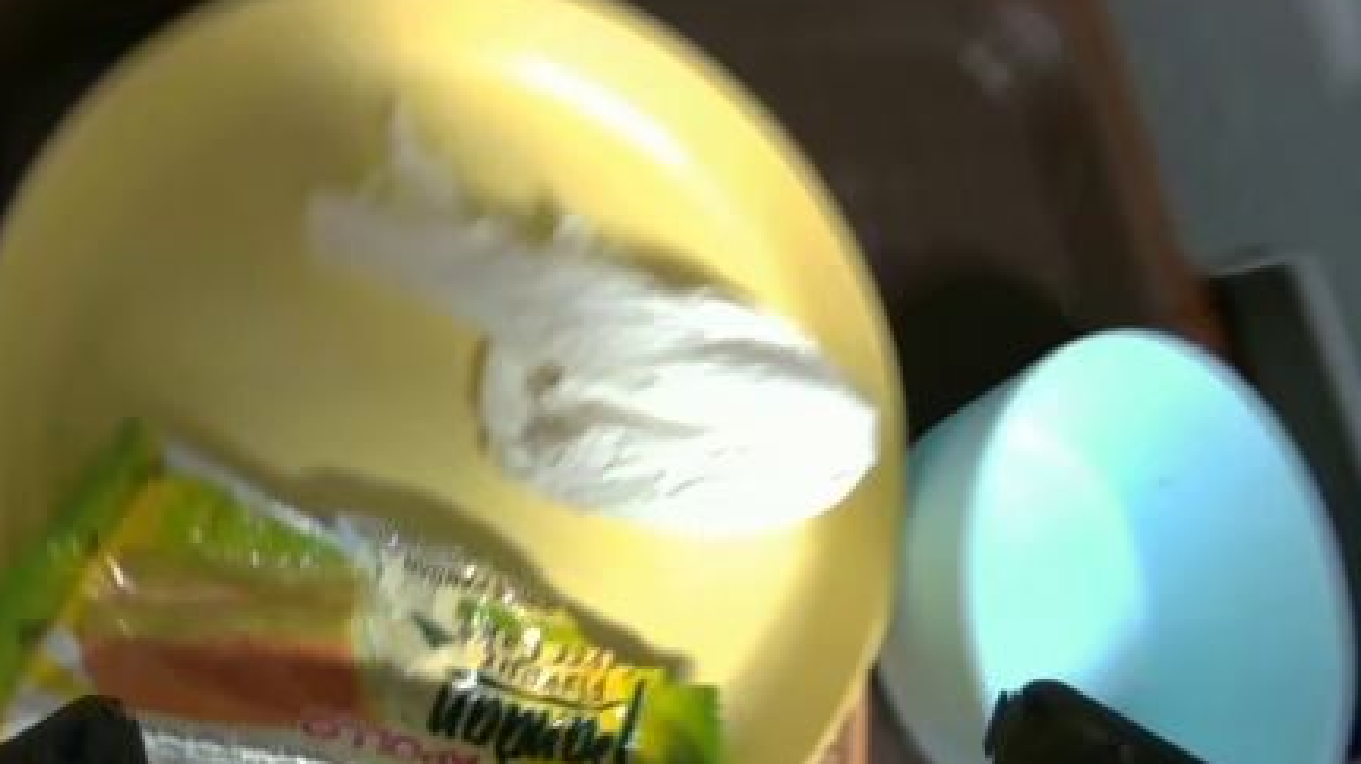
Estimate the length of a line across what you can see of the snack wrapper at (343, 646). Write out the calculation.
Real size ≈ 13.0 cm
Edge pixels: (5, 570), (717, 730)
Size in the image = √((717 - 5)² + (730 - 570)²) = 730 px
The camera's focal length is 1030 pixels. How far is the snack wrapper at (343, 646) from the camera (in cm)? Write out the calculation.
Distance = focal length · real size / size in the image = 1030 · 13.0 / 730 = 18.3 cm
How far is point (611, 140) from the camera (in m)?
0.228
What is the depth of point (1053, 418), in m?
0.262
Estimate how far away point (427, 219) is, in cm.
19.6
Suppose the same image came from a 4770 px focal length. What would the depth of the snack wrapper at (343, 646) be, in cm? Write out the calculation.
Distance = focal length · real size / size in the image = 4770 · 13.0 / 730 = 84.9 cm
